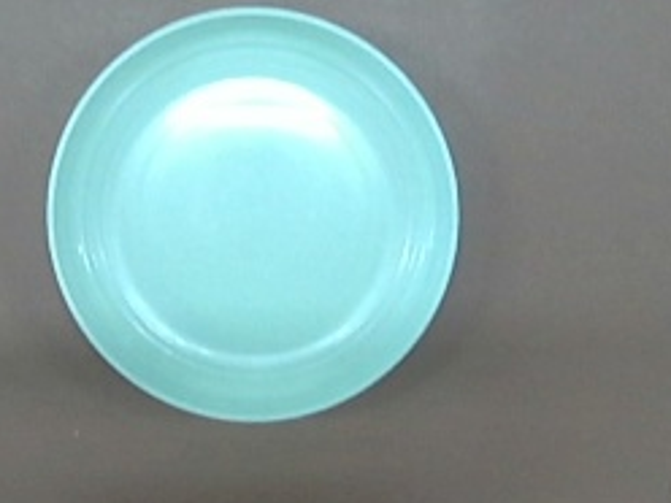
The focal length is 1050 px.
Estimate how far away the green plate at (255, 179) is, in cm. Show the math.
Actual size ≈ 19.7 cm
Edge pixels: (252, 9), (252, 420)
Size in the image = 420 − 9 = 411 px
Distance from the camera = focal length × actual size / size in the image = 1050 × 19.7 / 411 = 50.3 cm
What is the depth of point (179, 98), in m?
0.51
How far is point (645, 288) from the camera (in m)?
0.54
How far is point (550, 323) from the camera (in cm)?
53.8
